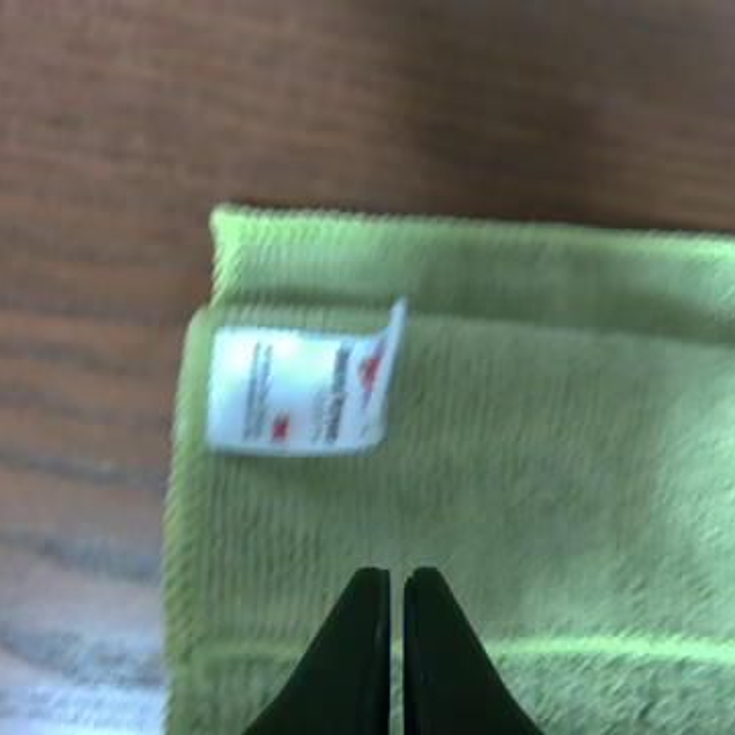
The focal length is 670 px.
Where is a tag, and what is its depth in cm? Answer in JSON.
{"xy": [299, 380], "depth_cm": 12.2}
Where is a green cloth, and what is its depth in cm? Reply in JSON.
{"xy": [703, 468], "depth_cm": 14.0}
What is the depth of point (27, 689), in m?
0.12
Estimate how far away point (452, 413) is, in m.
0.14
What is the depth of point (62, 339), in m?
0.13
